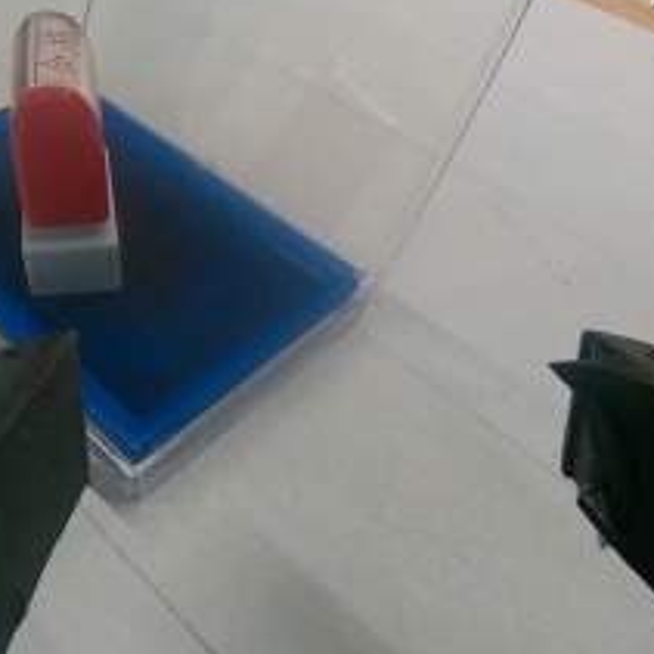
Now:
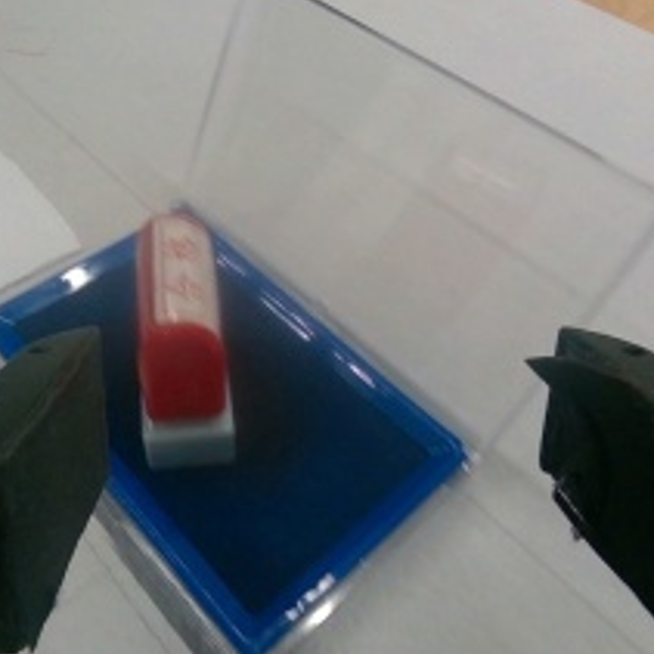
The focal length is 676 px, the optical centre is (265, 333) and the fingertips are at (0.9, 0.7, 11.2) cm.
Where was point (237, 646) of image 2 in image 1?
[123, 449]
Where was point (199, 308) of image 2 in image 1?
[75, 81]
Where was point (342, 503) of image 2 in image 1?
[231, 321]
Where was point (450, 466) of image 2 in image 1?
[341, 292]
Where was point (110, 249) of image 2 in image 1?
out of view
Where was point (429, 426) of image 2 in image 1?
[318, 256]
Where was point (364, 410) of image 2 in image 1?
[253, 243]
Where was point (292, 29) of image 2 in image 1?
out of view
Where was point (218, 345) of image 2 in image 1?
[98, 132]
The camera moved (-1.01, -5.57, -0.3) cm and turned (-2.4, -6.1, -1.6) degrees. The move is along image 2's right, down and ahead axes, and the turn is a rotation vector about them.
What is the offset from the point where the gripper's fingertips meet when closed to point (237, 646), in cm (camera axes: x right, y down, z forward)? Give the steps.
Match in image 1: (123, 449)
Lens distortion: small
Without the rotation = (123, 449) rotated by (2.4, 6.1, 1.6) degrees = (195, 415)
Parallax in y = 415 - 646 = -231 px
Pixels from centre = 415 - 333 = 82 px
Depth = (focal length × move down - pixels from centre × move ahead) / parallax = (676 × (-5.57) - 82 × (-0.3)) / (-231) = (-3765.32 - (-24.6)) / (-231) = -3740.72 / (-231) = 16.2 cm
Right of the camera = (x - centre x) × depth / focal length = (237 - 265) × 16.2 / 676 = -0.7 cm
Down from the camera = (y - centre y) × depth / focal length = (646 - 333) × 16.2 / 676 = 7.5 cm
From the fingertips = (right, down, depth) - fingertips = (-0.7, 7.5, 16.2) - (0.9, 0.7, 11.2) = (-1.6, 6.8, 5.0) cm
Between the fingers? no
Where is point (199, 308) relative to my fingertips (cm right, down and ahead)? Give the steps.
Match in image 1: (75, 81)
Lens distortion: small
Without the rotation = (75, 81) rotated by (2.4, 6.1, 1.6) degrees = (156, 50)
Parallax in y = 50 - 308 = -258 px
Pixels from centre = 50 - 333 = -283 px
Depth = (focal length × move down - pixels from centre × move ahead) / parallax = (676 × (-5.57) - (-283) × (-0.3)) / (-258) = (-3765.32 - 84.9) / (-258) = -3850.22 / (-258) = 14.9 cm
Right of the camera = (x - centre x) × depth / focal length = (199 - 265) × 14.9 / 676 = -1.5 cm
Down from the camera = (y - centre y) × depth / focal length = (308 - 333) × 14.9 / 676 = -0.6 cm
From the fingertips = (right, down, depth) - fingertips = (-1.5, -0.6, 14.9) - (0.9, 0.7, 11.2) = (-2.4, -1.3, 3.7) cm
Between the fingers? no
